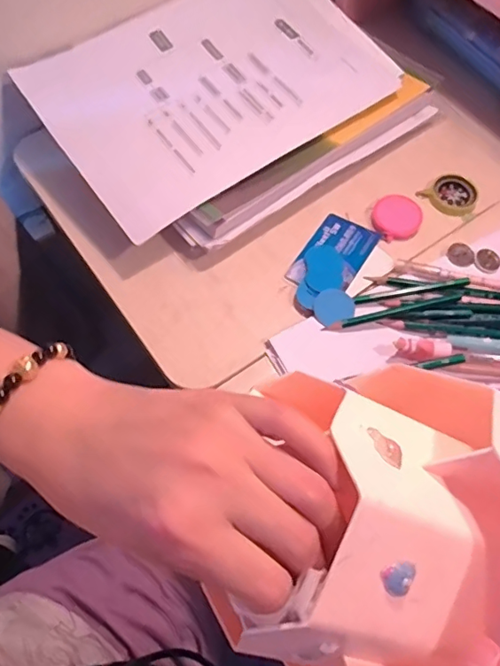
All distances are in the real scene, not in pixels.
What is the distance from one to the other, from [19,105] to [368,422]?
0.47 metres

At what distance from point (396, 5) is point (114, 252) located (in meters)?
0.45

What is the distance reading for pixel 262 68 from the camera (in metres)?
0.50

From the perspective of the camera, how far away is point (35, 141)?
1.717 ft

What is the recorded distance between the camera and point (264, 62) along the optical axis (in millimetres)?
503

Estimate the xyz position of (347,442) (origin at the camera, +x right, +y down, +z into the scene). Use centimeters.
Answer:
(3.9, 4.4, 20.7)

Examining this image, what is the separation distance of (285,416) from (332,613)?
0.244 feet

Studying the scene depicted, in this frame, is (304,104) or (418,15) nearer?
(304,104)

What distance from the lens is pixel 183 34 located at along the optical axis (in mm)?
509

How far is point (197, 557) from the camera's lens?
0.18 metres

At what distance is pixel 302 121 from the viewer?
47.2 centimetres

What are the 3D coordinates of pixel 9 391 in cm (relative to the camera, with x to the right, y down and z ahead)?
(-10.1, 2.5, 21.7)

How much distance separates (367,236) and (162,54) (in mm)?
263

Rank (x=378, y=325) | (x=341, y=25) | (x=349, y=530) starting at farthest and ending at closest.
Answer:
1. (x=341, y=25)
2. (x=378, y=325)
3. (x=349, y=530)

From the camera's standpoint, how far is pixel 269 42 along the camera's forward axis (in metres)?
0.51

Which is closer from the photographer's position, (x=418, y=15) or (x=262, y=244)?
(x=262, y=244)

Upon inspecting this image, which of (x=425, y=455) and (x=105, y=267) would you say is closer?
(x=425, y=455)

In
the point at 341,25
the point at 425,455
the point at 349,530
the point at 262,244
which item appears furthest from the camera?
the point at 341,25

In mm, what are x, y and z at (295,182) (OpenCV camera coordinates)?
(41, -135, 468)

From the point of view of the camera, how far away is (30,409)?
0.22 metres

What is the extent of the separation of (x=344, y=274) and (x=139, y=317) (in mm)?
180

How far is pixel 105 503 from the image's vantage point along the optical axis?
0.19 metres

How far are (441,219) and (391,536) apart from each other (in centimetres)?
37.3
